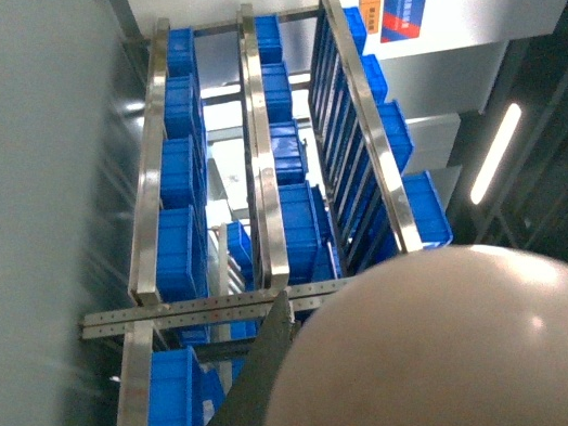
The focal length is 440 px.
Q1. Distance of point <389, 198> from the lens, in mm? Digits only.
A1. 1872

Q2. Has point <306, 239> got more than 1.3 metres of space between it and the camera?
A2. yes

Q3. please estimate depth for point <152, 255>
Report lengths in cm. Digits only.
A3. 184.9

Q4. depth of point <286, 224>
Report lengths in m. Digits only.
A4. 1.894

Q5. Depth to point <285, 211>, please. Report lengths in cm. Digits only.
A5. 193.3

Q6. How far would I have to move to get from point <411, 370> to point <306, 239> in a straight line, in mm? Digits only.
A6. 1782

